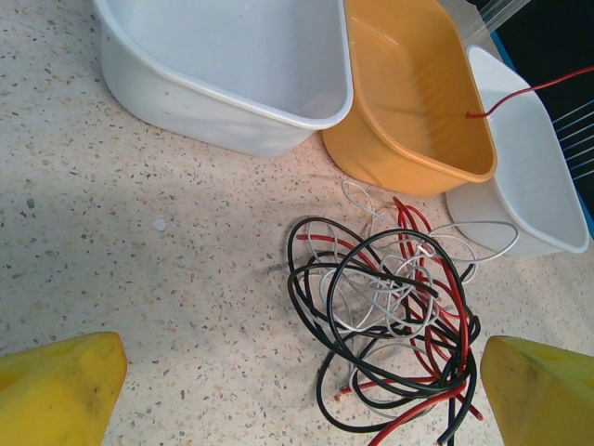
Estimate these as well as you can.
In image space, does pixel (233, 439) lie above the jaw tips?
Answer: No.
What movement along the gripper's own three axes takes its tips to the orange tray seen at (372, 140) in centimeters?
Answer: Right by 4.9 cm / up by 0.8 cm / forward by 18.8 cm.
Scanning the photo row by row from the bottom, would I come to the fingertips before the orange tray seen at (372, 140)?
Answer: Yes.
